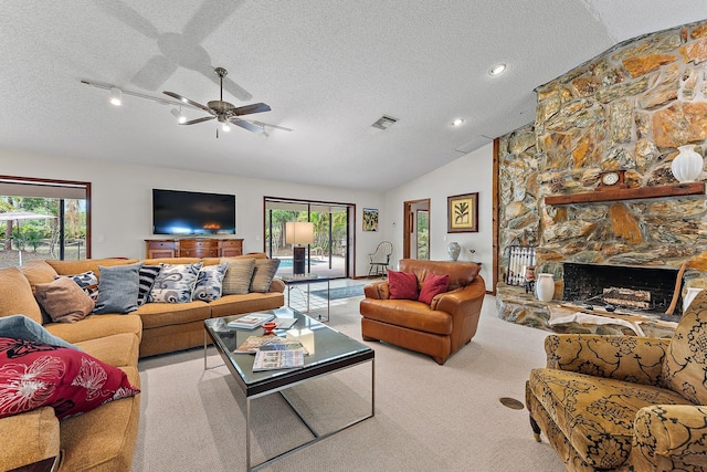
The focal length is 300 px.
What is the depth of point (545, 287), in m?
3.926
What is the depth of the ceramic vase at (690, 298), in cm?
291.3
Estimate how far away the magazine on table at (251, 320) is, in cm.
248.9
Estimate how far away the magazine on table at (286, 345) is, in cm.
197.3
